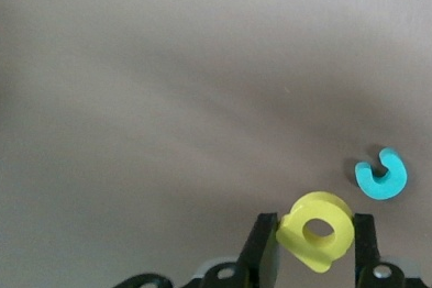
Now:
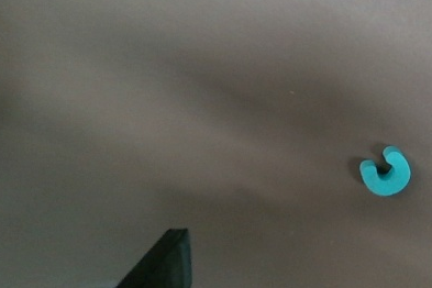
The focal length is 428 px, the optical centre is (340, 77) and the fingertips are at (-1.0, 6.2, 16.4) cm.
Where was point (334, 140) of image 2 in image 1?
[328, 139]
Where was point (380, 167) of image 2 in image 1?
[375, 170]
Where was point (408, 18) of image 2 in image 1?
[407, 15]
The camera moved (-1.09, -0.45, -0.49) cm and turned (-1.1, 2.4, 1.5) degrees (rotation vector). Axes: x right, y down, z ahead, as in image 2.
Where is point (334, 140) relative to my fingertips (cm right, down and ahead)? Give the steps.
In image 1: (328, 139)
Lens distortion: small
With the camera's turn undone = (328, 139) rotated by (1.1, -2.4, -1.5) degrees = (312, 131)
Parallax in x = 312 − 334 = -22 px
Pixels from centre = 312 − 340 = -28 px
Depth = (focal length × move right − pixels from centre × move ahead) / parallax = (428 × (-1.09) − (-28) × (-0.49)) / (-22) = (-466.52 − 13.72) / (-22) = -480.24 / (-22) = 21.8 cm
Right of the camera = (x − centre x) × depth / focal length = (334 − 340) × 21.8 / 428 = -0.3 cm
Down from the camera = (y − centre y) × depth / focal length = (140 − 77) × 21.8 / 428 = 3.2 cm
From the fingertips = (right, down, depth) − fingertips = (-0.3, 3.2, 21.8) − (-1.0, 6.2, 16.4) = (0.7, -3.0, 5.4) cm
Between the fingers? no
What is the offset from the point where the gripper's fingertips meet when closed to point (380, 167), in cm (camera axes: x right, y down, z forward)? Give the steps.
In image 1: (375, 170)
Lens distortion: small
With the camera's turn undone = (375, 170) rotated by (1.1, -2.4, -1.5) degrees = (359, 160)
Parallax in x = 359 − 380 = -21 px
Pixels from centre = 359 − 340 = 19 px
Depth = (focal length × move right − pixels from centre × move ahead) / parallax = (428 × (-1.09) − 19 × (-0.49)) / (-21) = (-466.52 − (-9.31)) / (-21) = -457.21 / (-21) = 21.8 cm
Right of the camera = (x − centre x) × depth / focal length = (380 − 340) × 21.8 / 428 = 2.0 cm
Down from the camera = (y − centre y) × depth / focal length = (167 − 77) × 21.8 / 428 = 4.6 cm
From the fingertips = (right, down, depth) − fingertips = (2.0, 4.6, 21.8) − (-1.0, 6.2, 16.4) = (3.0, -1.6, 5.4) cm
Between the fingers? no
